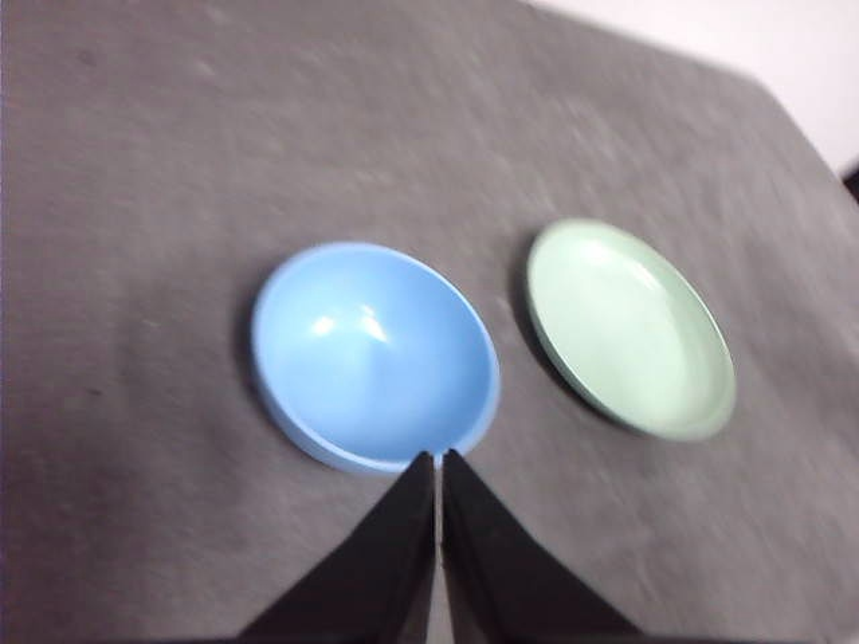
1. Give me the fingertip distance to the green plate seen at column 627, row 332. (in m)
0.414
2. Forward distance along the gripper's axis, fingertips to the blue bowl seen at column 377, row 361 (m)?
0.235
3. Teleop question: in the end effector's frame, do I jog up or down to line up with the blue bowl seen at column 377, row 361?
down
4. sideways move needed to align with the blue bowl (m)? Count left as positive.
0.039
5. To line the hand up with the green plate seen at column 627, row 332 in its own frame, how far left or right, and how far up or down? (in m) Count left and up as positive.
-0.155, -0.113
